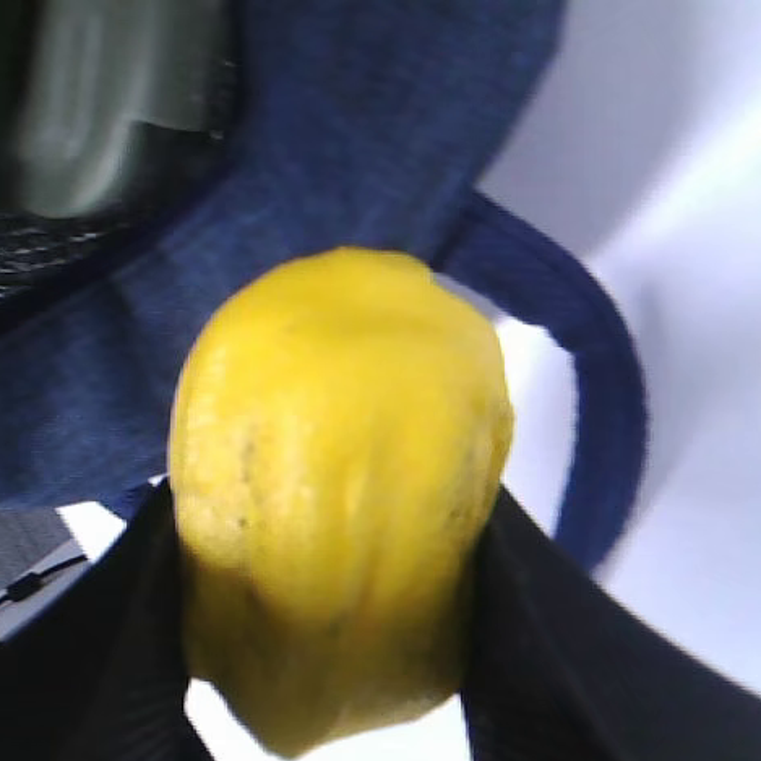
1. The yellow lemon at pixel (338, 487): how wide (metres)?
0.042m
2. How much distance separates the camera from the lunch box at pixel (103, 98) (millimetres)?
152mm
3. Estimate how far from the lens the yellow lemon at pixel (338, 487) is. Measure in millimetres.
93mm
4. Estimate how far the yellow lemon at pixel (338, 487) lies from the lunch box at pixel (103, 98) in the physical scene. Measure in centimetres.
9.8cm
